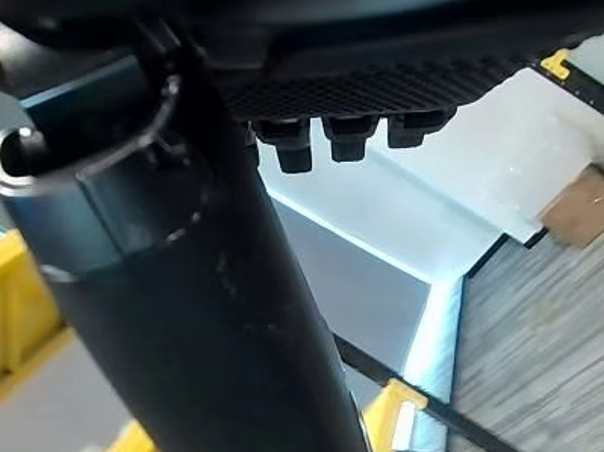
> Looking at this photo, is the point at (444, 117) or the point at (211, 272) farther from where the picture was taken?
The point at (444, 117)
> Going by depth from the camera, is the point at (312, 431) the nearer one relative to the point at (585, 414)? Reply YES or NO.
YES
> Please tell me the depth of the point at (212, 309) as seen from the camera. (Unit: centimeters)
Roughly 6.2cm
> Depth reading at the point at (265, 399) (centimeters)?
Roughly 6.9cm
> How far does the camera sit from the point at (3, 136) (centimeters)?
Roughly 5.6cm
